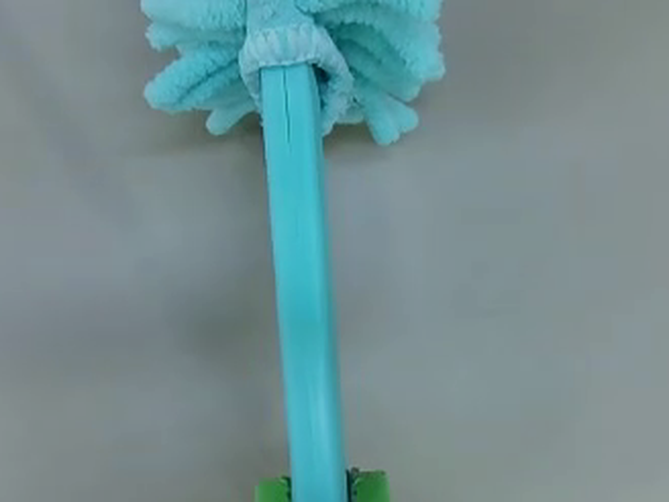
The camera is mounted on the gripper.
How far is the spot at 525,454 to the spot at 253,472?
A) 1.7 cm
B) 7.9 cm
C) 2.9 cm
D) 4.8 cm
B) 7.9 cm
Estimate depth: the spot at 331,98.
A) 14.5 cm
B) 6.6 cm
A) 14.5 cm
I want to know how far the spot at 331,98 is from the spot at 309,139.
1.6 cm.
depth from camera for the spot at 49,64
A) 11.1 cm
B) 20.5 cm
B) 20.5 cm
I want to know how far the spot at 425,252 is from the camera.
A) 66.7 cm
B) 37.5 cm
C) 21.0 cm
C) 21.0 cm
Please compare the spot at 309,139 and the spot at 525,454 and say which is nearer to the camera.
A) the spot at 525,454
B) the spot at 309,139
B) the spot at 309,139
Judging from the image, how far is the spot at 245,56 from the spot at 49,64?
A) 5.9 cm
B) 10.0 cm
B) 10.0 cm
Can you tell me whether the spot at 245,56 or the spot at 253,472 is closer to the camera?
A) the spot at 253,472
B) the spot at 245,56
B) the spot at 245,56
